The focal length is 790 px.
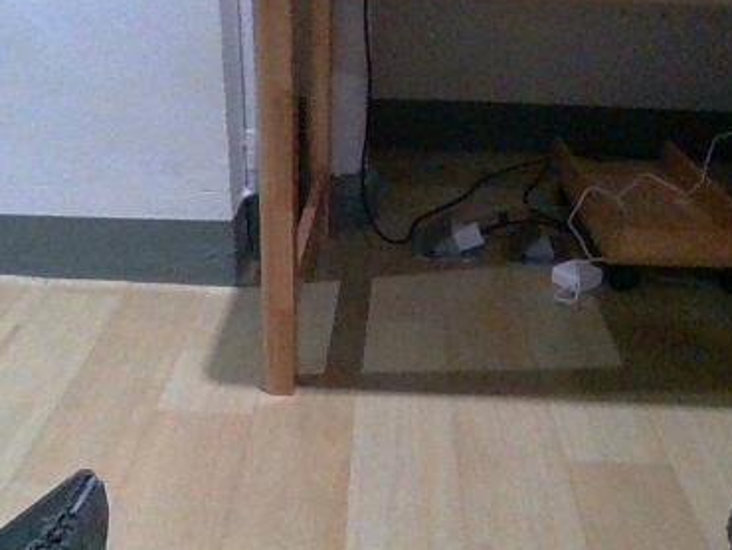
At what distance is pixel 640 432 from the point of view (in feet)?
3.162

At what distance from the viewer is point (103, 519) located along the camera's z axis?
0.318ft

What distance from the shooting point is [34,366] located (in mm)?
1030

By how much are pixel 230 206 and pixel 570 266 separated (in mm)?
551

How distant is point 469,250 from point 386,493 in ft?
2.082

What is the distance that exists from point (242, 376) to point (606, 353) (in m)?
0.510

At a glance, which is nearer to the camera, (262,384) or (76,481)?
(76,481)

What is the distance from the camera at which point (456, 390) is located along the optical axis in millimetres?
1028

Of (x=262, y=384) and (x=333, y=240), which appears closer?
(x=262, y=384)

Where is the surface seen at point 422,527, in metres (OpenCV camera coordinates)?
(0.059, 0.263, 0.806)

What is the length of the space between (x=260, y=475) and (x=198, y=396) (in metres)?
0.169

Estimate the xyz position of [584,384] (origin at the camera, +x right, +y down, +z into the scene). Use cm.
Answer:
(29.1, 14.7, 105.2)

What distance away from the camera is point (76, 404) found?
964 millimetres

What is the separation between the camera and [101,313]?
1163mm

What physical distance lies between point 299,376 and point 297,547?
30.0 cm

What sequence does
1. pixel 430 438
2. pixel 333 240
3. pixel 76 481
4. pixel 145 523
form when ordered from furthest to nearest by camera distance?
1. pixel 333 240
2. pixel 430 438
3. pixel 145 523
4. pixel 76 481

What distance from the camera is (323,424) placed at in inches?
37.51

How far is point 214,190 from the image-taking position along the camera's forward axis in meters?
1.206

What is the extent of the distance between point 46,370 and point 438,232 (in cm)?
70.2

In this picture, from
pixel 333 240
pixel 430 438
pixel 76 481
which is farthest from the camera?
pixel 333 240

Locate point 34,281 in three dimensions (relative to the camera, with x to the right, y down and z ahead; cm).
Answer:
(-52.5, 1.1, 123.8)

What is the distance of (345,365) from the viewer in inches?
42.07

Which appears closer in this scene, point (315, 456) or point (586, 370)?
point (315, 456)
